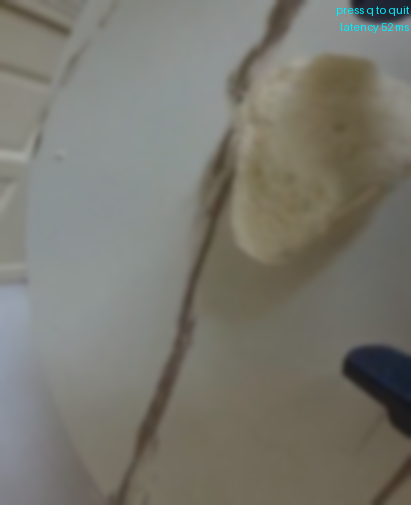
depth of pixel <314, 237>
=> 11.5 cm.
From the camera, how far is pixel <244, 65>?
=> 14.4 cm.
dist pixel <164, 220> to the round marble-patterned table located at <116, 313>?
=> 5.4 cm.
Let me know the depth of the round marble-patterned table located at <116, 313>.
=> 18.8 cm.
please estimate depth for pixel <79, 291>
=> 20.1 cm.
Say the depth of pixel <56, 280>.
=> 21.2 cm.
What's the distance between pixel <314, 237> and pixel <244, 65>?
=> 7.8 cm.
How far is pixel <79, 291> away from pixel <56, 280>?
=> 2.0 cm.
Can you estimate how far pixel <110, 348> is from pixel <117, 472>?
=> 8.3 cm.
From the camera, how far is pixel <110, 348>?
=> 19.3 cm.
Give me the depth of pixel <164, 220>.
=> 16.9 cm.
